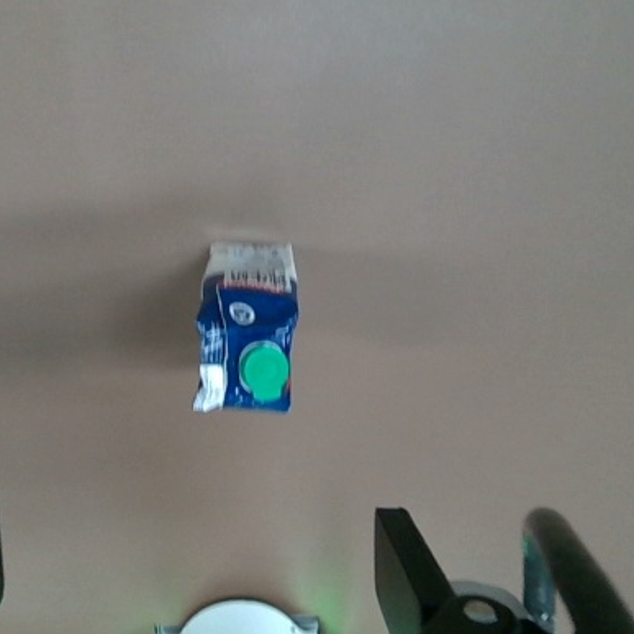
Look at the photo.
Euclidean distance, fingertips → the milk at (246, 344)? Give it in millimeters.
250
